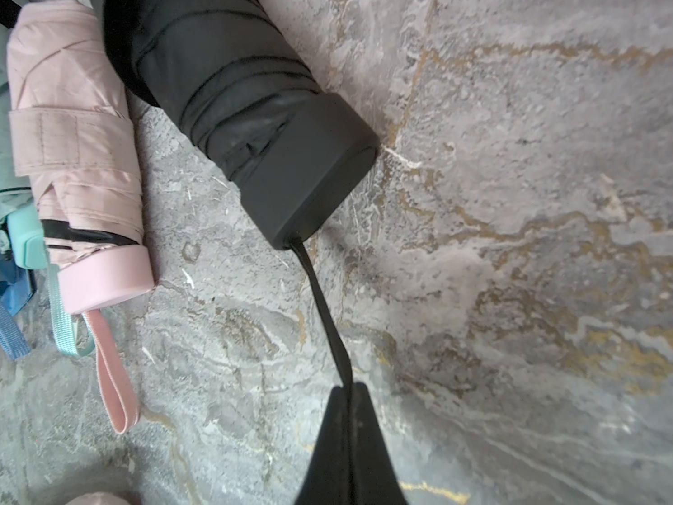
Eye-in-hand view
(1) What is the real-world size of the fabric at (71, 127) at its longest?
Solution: About 0.131 m
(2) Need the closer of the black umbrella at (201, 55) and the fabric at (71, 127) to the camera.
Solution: The black umbrella
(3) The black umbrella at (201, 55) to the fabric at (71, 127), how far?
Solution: About 0.098 m
